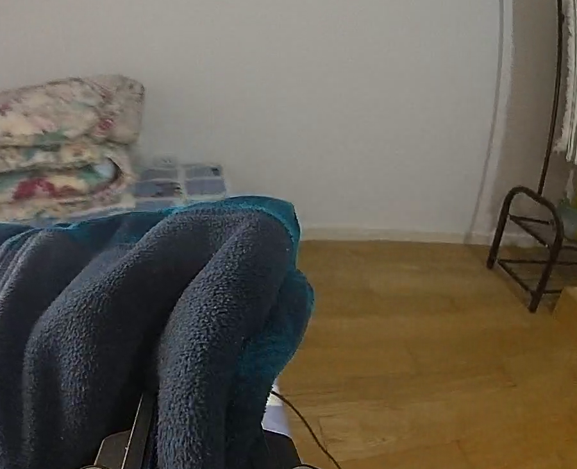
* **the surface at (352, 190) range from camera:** 1.6 metres
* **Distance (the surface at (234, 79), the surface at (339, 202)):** 0.6 metres
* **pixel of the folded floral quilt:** (18, 154)
